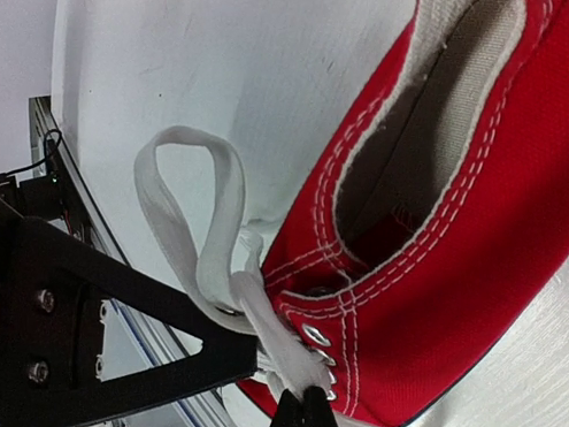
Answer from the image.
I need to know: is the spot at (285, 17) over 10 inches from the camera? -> nope
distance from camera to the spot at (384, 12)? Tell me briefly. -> The camera is separated from the spot at (384, 12) by 0.126 meters.
